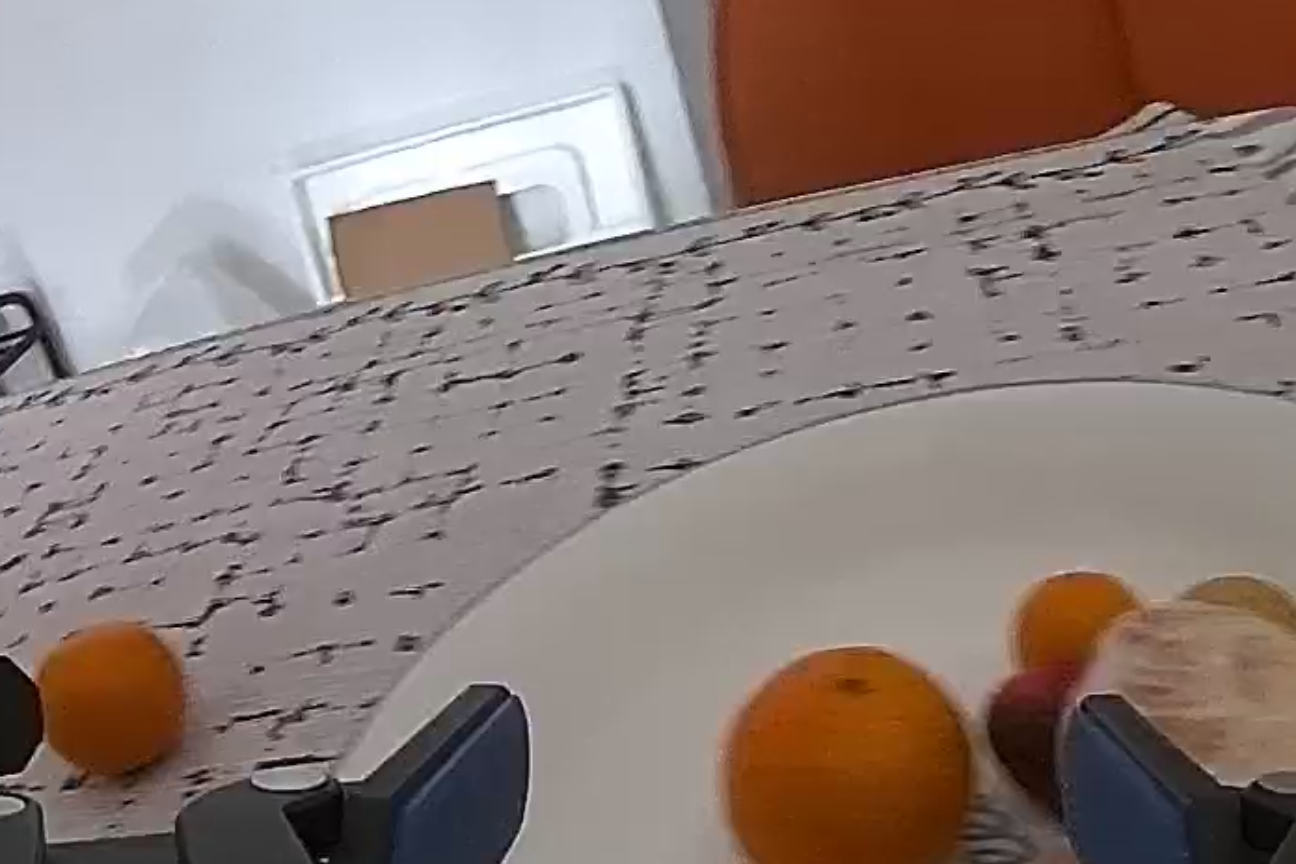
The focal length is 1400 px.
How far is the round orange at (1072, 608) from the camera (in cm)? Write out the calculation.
Physical span ≈ 2.2 cm
Edges: (1019, 666), (1104, 574)
Span in pixels = √((1104 - 1019)² + (666 - 574)²) = 125 px
Distance from the camera = focal length × physical span / span in pixels = 1400 × 2.2 / 125 = 24.6 cm
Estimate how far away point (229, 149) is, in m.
1.752
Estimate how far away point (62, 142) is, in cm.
174.0
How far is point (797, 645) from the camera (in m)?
0.261
